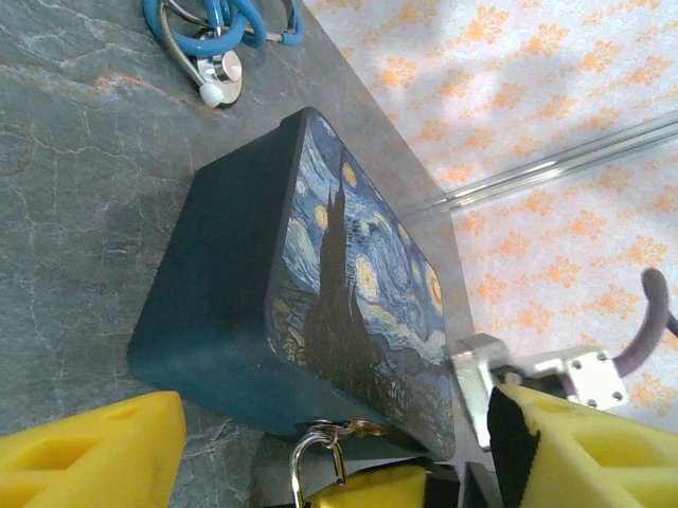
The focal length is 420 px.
From where this photo was taken, how far away is pixel (x=390, y=213)? A rough figure will do.
Approximately 250 millimeters.

how far between pixel (x=565, y=109) and the padlock at (x=316, y=457)
A rough figure will do.
Approximately 673 millimeters.

camera to the padlock at (x=316, y=457) distance pls
A rough figure will do.
Approximately 247 millimeters.

